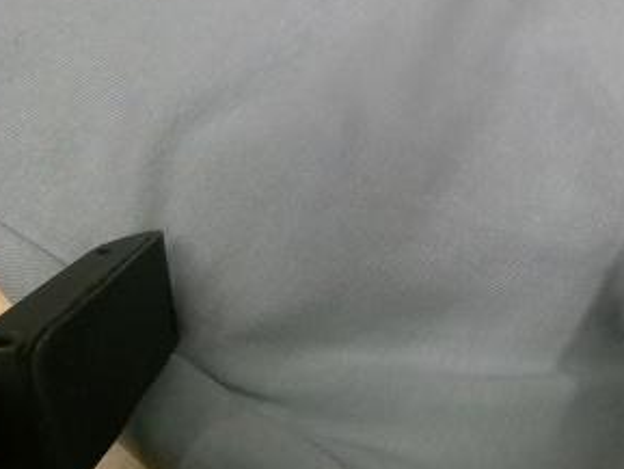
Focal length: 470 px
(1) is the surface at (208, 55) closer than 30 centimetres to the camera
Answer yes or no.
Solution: Yes.
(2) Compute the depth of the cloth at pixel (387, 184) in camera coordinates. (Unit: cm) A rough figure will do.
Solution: That's 11 centimetres.
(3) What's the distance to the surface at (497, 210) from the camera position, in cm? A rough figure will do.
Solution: Somewhere near 9 centimetres.
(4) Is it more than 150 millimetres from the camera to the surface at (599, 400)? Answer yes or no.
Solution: No.
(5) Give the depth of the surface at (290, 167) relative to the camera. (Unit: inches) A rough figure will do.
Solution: 4 inches.
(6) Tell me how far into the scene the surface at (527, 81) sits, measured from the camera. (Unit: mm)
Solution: About 115 millimetres from the camera.
